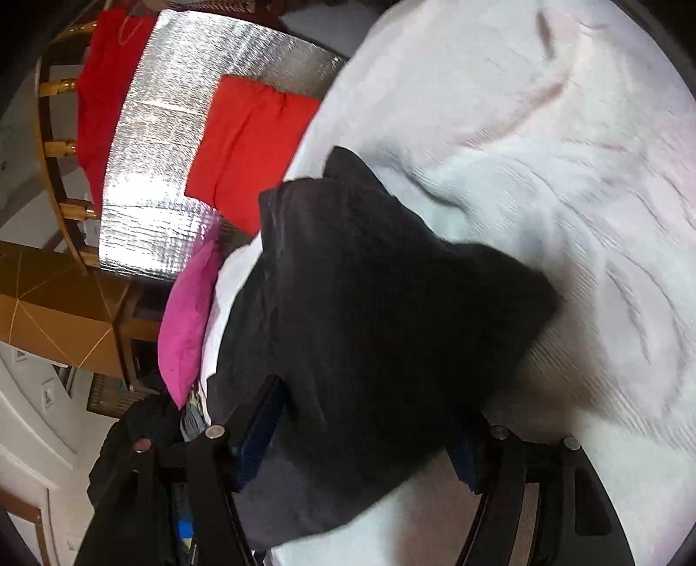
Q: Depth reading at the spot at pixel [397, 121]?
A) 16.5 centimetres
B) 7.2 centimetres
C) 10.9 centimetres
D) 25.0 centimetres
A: A
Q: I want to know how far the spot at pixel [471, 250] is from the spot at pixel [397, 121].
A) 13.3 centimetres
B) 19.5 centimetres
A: A
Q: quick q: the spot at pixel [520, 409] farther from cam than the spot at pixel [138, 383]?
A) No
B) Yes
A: A
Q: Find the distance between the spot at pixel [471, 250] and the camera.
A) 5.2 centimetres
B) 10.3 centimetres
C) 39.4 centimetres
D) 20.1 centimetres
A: B
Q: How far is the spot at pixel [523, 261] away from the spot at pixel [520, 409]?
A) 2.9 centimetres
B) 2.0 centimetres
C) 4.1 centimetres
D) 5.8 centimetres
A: D
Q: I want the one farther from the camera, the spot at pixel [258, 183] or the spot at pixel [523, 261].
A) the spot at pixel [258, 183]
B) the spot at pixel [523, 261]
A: A
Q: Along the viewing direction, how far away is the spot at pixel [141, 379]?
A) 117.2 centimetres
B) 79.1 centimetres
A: B
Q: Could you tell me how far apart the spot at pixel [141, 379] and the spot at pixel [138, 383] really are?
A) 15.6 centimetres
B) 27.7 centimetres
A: A
